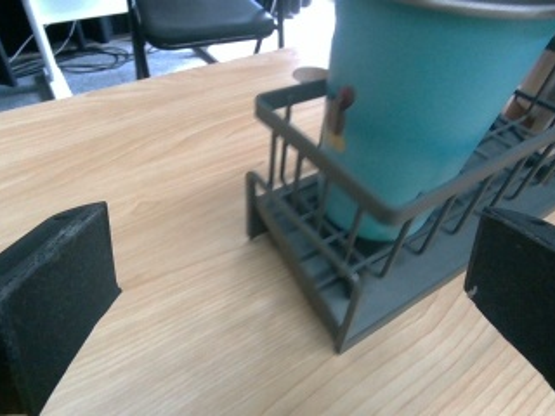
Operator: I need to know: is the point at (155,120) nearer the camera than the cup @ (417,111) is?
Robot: Nope
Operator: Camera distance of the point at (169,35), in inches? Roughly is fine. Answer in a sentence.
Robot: That's 38 in.
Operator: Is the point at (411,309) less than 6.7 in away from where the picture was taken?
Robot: Nope
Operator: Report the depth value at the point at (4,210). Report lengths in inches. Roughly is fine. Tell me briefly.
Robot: Roughly 10 in from the viewpoint.
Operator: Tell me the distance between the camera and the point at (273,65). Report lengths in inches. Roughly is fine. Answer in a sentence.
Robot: The point at (273,65) sits about 18 in away.
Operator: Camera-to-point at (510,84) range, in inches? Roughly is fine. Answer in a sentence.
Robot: I'd estimate 5 in.
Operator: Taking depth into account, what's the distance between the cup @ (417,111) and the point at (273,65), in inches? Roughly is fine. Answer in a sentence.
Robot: It's about 14 in.
